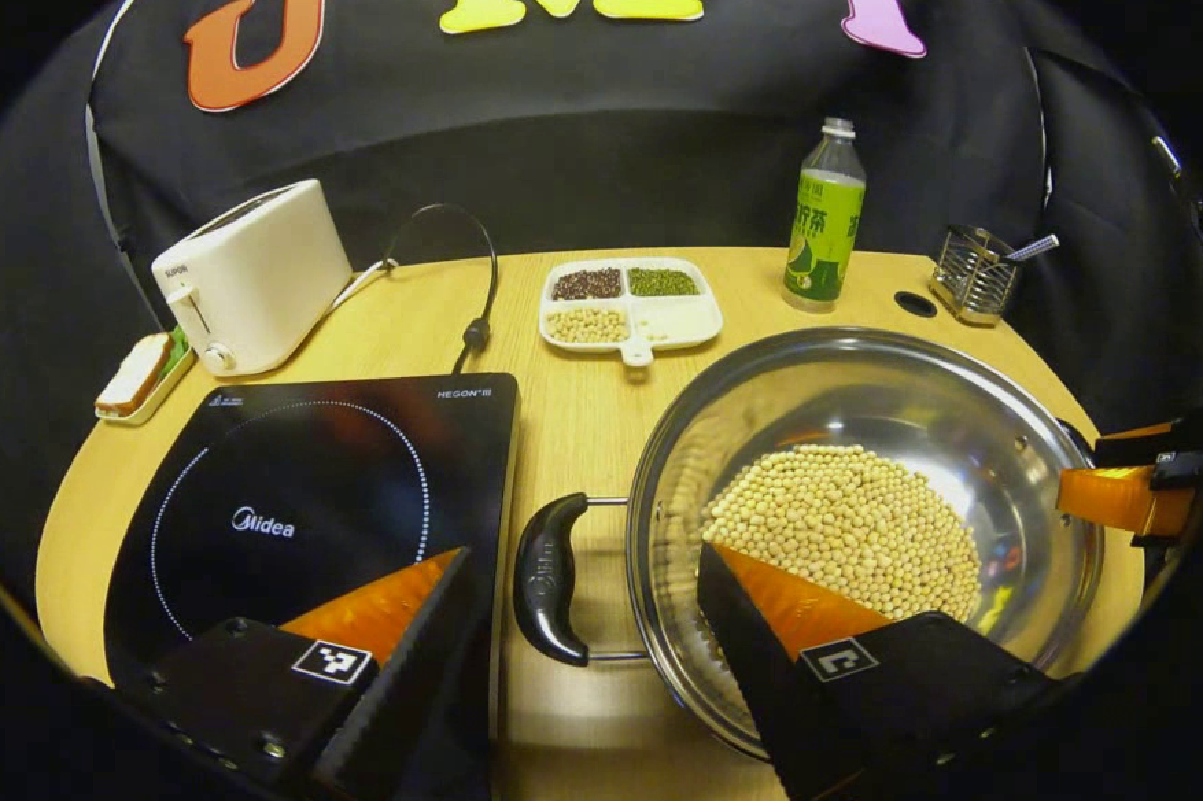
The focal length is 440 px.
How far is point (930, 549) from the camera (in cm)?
16.1
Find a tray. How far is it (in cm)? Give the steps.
Pixel: (674, 323)
Opposite edges: (539, 312), (719, 312)
Apparent span = 719 - 539 = 180 px
Physical span: about 15.4 cm
Depth = focal length * physical span / apparent span = 440 * 15.4 / 180 = 37.6 cm
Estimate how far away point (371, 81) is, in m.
0.382
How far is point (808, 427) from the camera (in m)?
0.231
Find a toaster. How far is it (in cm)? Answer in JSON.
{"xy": [253, 275], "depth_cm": 29.4}
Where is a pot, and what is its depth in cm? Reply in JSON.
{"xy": [868, 388], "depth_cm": 22.3}
